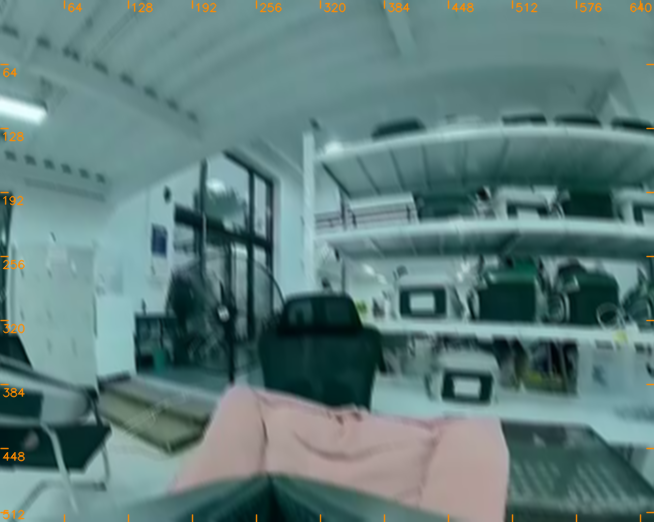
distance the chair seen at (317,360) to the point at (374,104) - 200 centimeters
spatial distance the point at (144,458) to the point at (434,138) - 267 centimeters
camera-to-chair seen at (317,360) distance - 115 centimeters
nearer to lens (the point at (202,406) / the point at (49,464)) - The point at (49,464)
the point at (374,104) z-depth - 223 centimeters
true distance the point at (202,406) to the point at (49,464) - 165 centimeters
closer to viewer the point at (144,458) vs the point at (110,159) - The point at (144,458)
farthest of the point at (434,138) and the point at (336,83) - The point at (336,83)
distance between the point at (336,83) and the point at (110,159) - 272 centimeters
